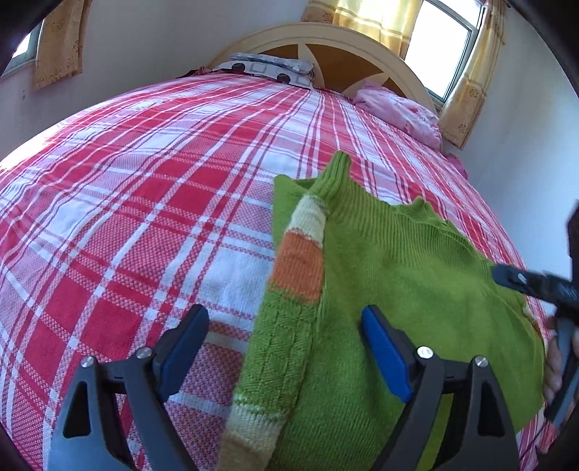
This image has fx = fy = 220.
> Less than 300 mm from the camera: is that where pixel column 372, row 149 is?
A) Yes
B) No
B
> Compute the depth of pixel column 402, row 241 in camera coordinates.
A) 98 mm
B) 29 mm
C) 181 mm
D) 54 mm
C
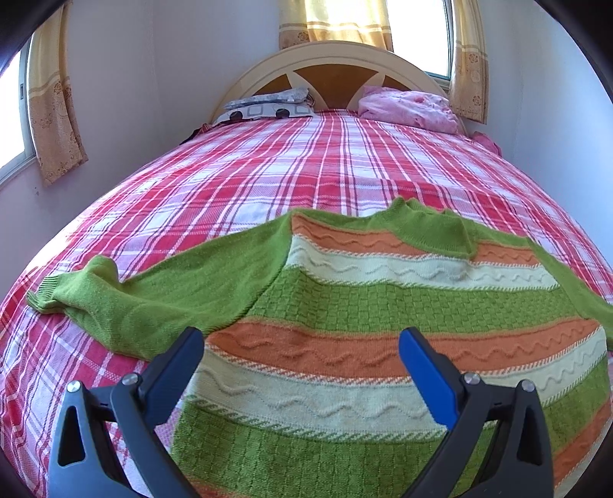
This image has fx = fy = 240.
> Less than 370 mm from the camera: is that where pixel column 448, row 276 is?
A) No
B) Yes
B
> Compute the depth of pixel column 451, row 104 in camera coordinates.
A) 518 mm
B) 1072 mm
B
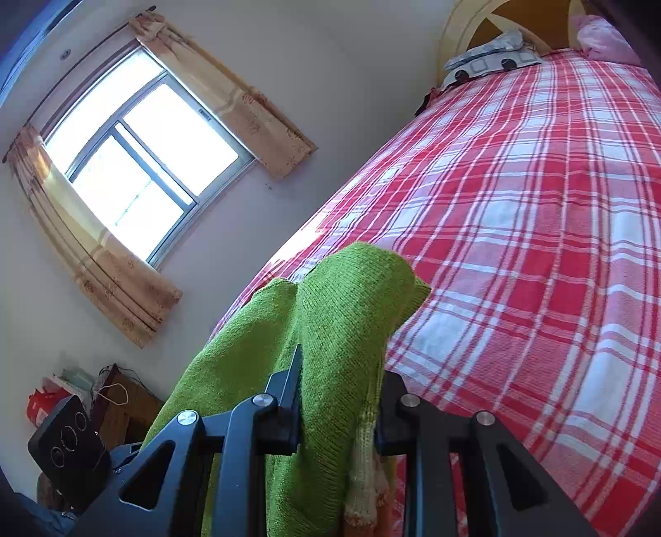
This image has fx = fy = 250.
> Less than 3000 mm from the camera: is that where pixel column 187, row 186 is?
A) Yes
B) No
A
> Compute the depth of pixel column 150, row 254 in camera coordinates.
A) 2325 mm
B) 1225 mm
C) 645 mm
D) 4414 mm
B
